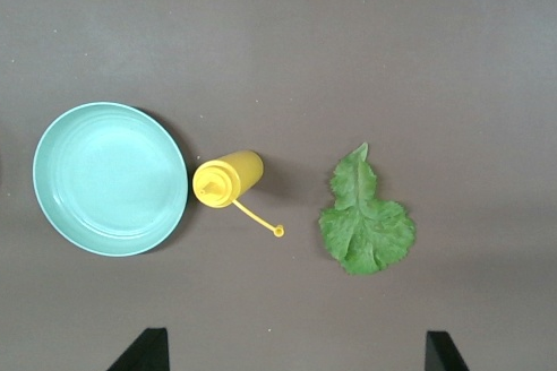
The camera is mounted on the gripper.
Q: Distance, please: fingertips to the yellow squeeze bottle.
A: 10.9 inches
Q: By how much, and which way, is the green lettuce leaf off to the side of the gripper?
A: 2.5 inches right
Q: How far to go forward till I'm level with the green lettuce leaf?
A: 15.7 inches
